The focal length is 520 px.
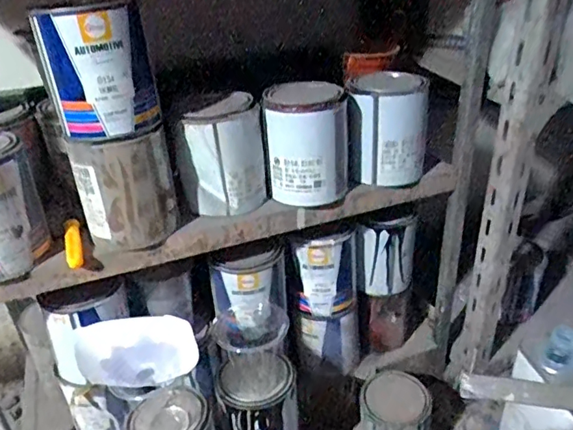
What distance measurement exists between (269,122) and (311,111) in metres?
0.057

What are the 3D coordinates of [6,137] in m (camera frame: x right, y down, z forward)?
(-0.303, -0.084, 0.560)

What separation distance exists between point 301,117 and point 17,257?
1.140ft

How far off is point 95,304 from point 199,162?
230mm

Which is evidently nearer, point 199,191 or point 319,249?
point 199,191

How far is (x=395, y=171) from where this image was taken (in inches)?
26.81

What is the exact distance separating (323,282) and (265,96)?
0.285m

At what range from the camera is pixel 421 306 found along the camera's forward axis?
34.14 inches

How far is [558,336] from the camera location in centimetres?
61.6

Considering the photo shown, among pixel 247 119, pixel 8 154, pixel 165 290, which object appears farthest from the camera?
pixel 165 290

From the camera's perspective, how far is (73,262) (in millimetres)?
572

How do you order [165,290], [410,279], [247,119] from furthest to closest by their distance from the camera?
[410,279] → [165,290] → [247,119]

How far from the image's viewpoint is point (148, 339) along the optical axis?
59.9cm

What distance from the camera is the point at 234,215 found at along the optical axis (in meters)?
0.640

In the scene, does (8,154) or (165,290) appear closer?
(8,154)

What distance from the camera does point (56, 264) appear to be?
57.7 centimetres

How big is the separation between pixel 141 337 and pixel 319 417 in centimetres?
40.6

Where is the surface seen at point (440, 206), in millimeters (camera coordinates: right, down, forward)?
(220, -13, 742)

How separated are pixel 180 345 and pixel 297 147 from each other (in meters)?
0.265

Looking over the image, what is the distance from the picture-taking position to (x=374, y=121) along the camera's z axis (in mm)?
653

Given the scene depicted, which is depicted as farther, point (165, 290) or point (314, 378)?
point (314, 378)

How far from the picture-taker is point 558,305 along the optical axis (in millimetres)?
1089

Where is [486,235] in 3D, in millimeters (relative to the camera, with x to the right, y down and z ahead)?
(299, 31, 773)
